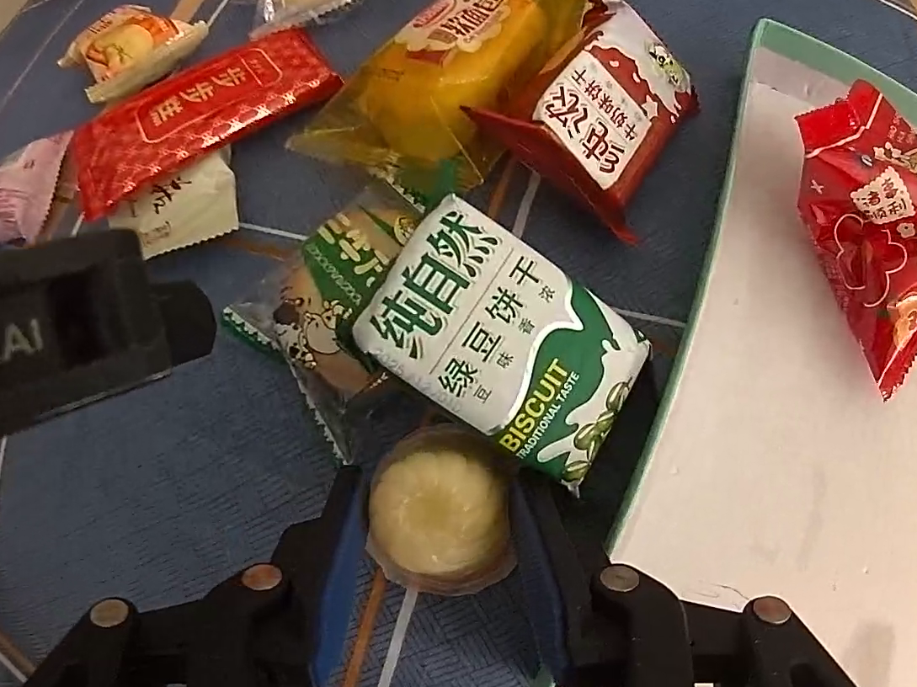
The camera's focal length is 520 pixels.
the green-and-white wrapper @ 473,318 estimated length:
5.9 cm.
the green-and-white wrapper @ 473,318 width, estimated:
4.0 cm.
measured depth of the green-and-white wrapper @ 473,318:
11.0 cm.
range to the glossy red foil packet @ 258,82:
17.7 cm.
